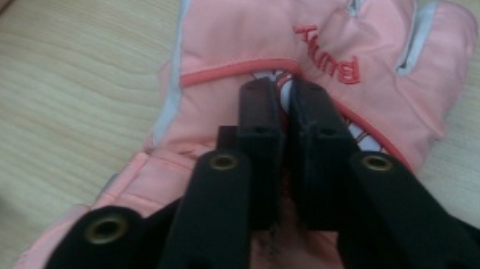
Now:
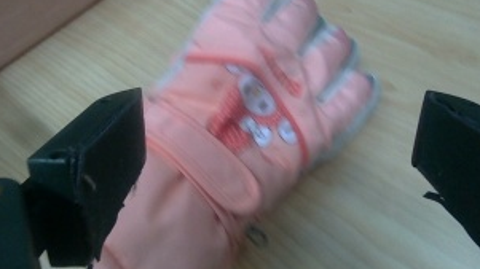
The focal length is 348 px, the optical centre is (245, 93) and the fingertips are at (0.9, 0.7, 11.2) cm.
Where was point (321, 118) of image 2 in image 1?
[415, 95]
